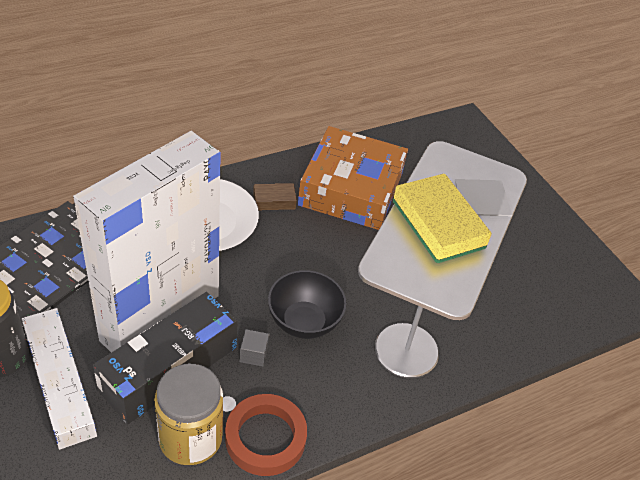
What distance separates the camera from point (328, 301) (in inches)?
48.55

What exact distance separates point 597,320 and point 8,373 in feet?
2.954

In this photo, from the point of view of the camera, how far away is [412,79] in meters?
3.135

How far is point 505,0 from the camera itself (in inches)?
142.35

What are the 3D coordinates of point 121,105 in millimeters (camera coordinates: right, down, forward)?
(-712, -482, 2850)

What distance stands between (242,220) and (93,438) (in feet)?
1.456

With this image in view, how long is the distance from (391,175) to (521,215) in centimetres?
25.4

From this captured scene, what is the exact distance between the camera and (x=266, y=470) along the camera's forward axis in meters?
1.037

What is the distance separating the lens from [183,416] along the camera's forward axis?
0.958 metres

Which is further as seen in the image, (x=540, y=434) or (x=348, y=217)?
(x=540, y=434)

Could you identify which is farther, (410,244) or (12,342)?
(12,342)

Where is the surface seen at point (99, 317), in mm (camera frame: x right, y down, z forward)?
(-307, 108, 1106)

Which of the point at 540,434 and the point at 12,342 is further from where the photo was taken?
the point at 540,434

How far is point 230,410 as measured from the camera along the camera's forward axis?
1106 millimetres

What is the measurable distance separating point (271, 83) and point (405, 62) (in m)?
0.573

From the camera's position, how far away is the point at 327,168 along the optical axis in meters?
1.372

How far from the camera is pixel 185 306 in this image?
3.722 ft
